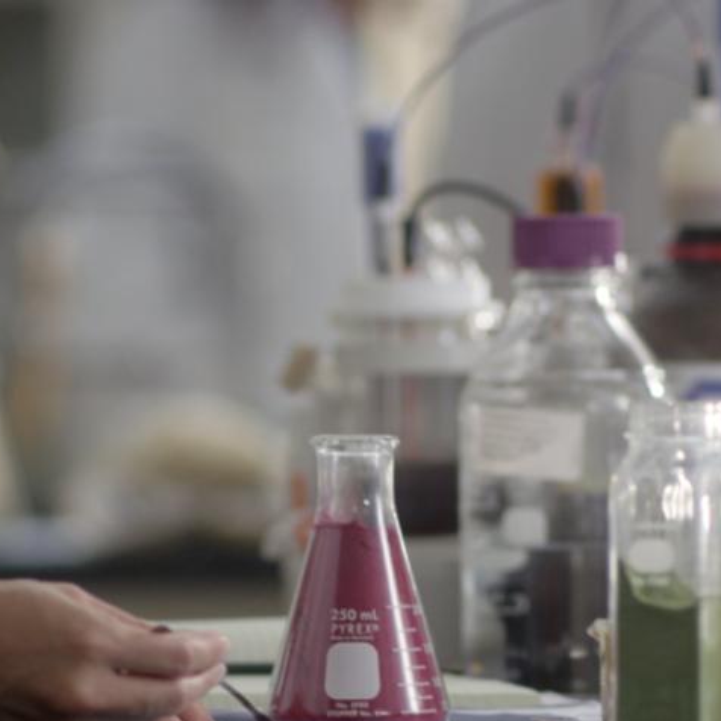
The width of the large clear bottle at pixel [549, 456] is eight centimetres.
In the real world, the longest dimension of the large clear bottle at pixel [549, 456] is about twenty-five centimetres.
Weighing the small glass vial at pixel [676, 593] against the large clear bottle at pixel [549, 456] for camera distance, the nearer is the small glass vial.
